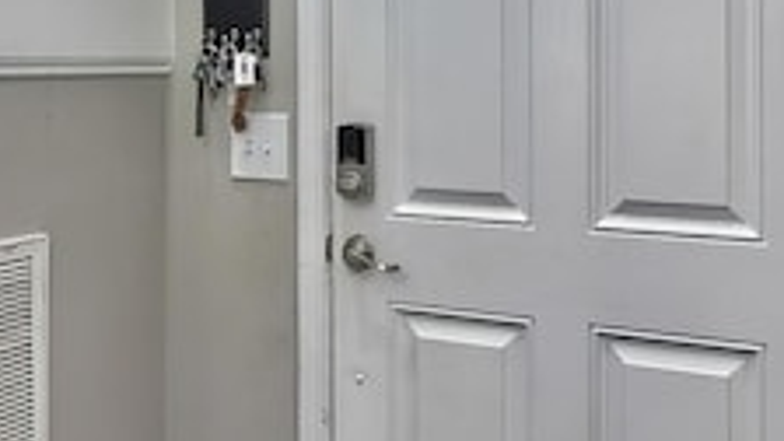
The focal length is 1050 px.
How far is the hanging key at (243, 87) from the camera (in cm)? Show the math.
Edges: (246, 50), (244, 132)
Real size ~ 16.7 cm
Size in the image = sqrt((246 - 244)**2 + (132 - 50)**2) = 82 px
Depth = focal length * real size / size in the image = 1050 * 16.7 / 82 = 213.8 cm
